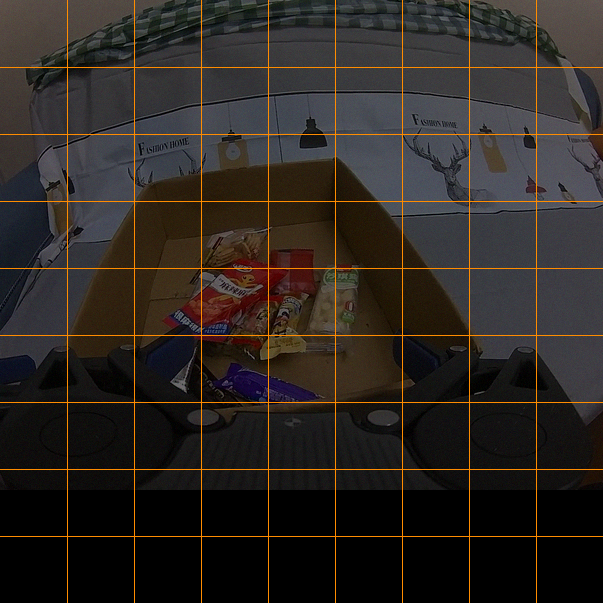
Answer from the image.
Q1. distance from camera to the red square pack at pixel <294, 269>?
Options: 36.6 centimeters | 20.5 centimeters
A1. 36.6 centimeters

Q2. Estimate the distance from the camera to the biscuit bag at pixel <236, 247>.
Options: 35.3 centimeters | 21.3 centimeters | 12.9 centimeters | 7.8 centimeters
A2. 35.3 centimeters

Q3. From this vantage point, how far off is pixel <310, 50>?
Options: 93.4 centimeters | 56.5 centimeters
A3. 56.5 centimeters

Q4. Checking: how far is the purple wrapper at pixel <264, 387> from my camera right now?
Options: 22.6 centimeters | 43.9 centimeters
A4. 22.6 centimeters

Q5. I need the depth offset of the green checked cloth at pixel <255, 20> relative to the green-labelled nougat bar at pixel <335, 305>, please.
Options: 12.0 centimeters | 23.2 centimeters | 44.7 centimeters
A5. 23.2 centimeters

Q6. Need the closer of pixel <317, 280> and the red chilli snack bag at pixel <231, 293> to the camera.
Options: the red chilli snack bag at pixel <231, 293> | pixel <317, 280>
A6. the red chilli snack bag at pixel <231, 293>

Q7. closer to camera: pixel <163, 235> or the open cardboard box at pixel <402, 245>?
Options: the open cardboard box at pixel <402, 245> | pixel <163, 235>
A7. the open cardboard box at pixel <402, 245>

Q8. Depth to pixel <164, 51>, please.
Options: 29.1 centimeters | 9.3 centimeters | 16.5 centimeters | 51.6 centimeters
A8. 51.6 centimeters

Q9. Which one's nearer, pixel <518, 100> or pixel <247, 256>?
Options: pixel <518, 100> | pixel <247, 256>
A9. pixel <247, 256>

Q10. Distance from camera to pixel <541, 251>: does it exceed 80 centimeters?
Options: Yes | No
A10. No

